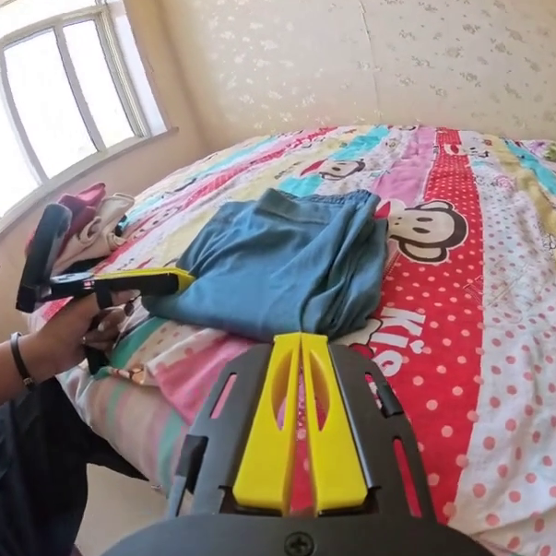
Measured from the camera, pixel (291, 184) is 0.56 m away.
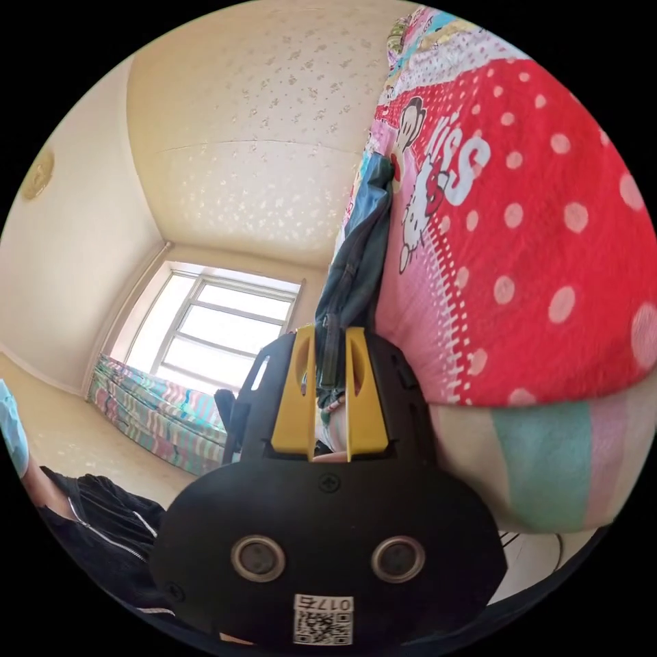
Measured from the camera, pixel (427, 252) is 0.08 m away.
